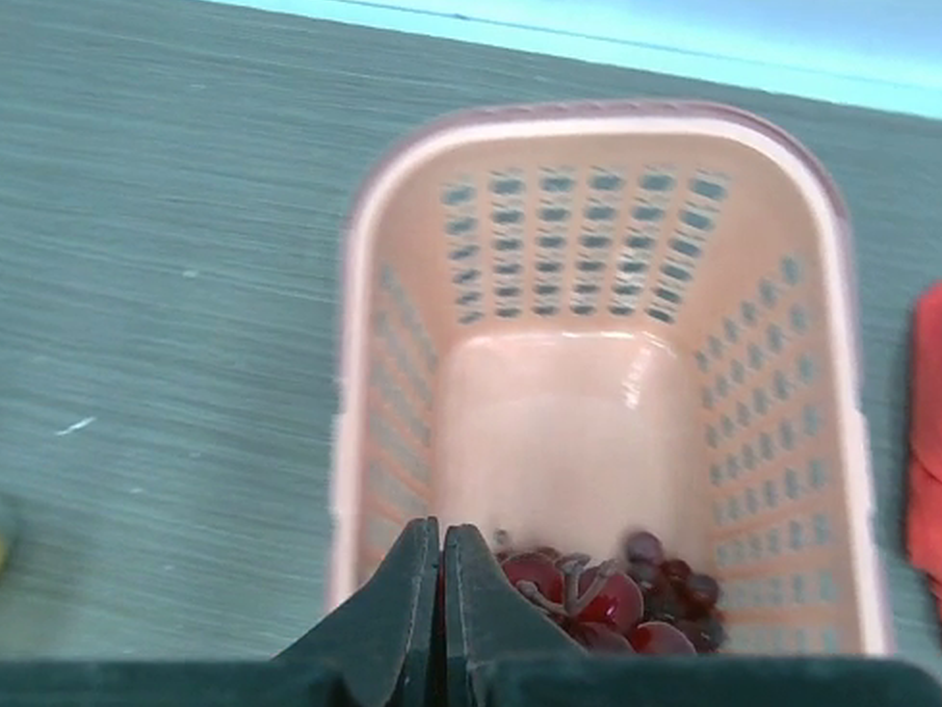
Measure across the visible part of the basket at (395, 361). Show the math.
Real size ≈ 19.8 cm
Edges: (341, 364), (858, 383)
Size in the image = √((858 - 341)² + (383 - 364)²) = 517 px
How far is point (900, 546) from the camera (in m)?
0.430
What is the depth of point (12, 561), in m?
0.464
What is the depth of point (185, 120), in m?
0.529
